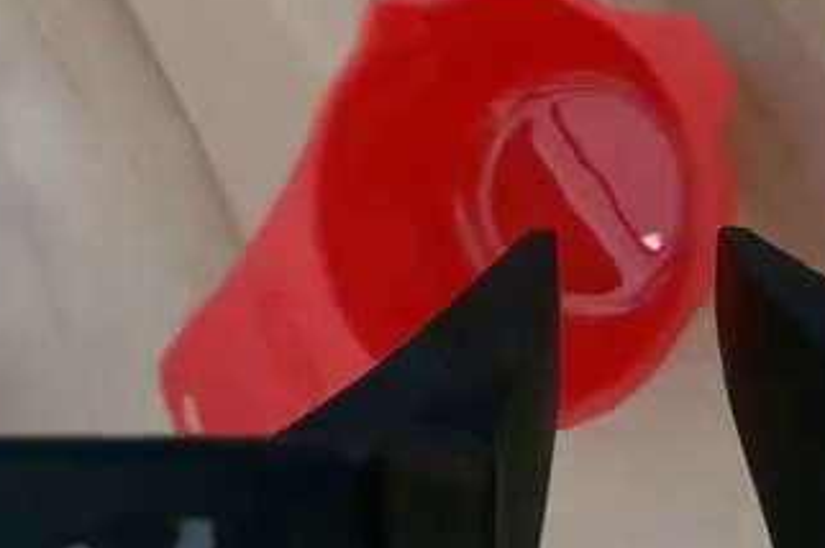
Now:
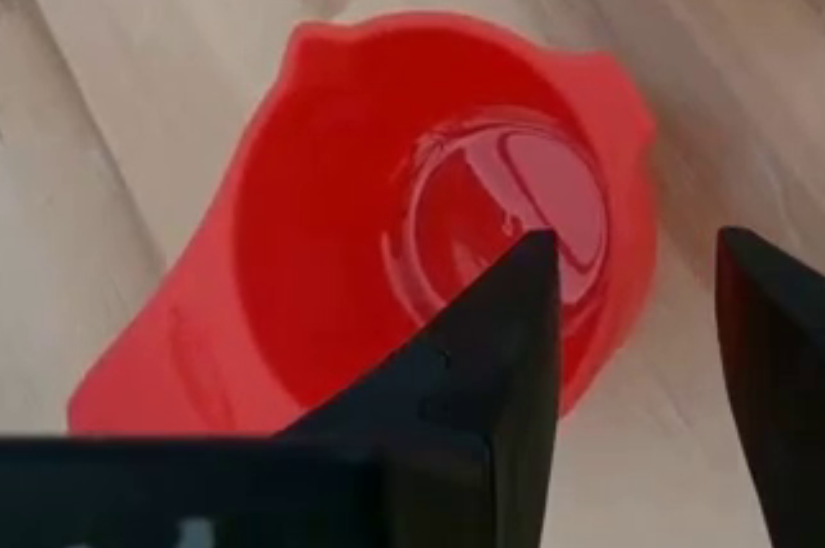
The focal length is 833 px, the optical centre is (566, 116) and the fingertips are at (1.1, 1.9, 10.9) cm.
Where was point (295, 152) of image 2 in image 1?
[373, 118]
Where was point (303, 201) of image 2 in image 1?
[381, 167]
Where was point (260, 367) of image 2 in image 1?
[343, 330]
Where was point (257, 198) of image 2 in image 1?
[336, 164]
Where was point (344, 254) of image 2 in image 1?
[420, 219]
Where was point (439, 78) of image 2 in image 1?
[515, 41]
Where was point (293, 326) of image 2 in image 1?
[372, 291]
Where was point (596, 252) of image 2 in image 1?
[672, 220]
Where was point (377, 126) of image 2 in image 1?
[454, 91]
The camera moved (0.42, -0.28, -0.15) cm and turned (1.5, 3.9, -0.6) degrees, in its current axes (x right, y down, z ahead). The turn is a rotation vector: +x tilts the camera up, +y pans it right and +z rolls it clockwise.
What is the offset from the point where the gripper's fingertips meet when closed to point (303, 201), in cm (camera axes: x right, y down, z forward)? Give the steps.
Match in image 1: (381, 167)
Lens distortion: small, but there's too little parallax to triangulate reliably
Depth ≈ 15.9 cm
Right of the camera = (x - centre x) × depth / focal length = (303 - 566) × 15.9 / 833 = -5.0 cm
Down from the camera = (y - centre y) × depth / focal length = (201 - 116) × 15.9 / 833 = 1.6 cm
Offset = (right, down, depth) - fingertips = (-5.0, 1.6, 15.9) - (1.1, 1.9, 10.9) = (-6.1, -0.3, 5.0) cm
Would closing now pinch that exact spot? no
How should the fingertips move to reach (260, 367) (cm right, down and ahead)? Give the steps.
Match in image 1: (343, 330)
Lens distortion: small, but there's too little parallax to triangulate reliably
Depth ≈ 14.4 cm
Right of the camera = (x - centre x) × depth / focal length = (260 - 566) × 14.4 / 833 = -5.3 cm
Down from the camera = (y - centre y) × depth / focal length = (367 - 116) × 14.4 / 833 = 4.3 cm
Offset = (right, down, depth) - fingertips = (-5.3, 4.3, 14.4) - (1.1, 1.9, 10.9) = (-6.4, 2.4, 3.5) cm
Would closing now pinch that exact spot? no
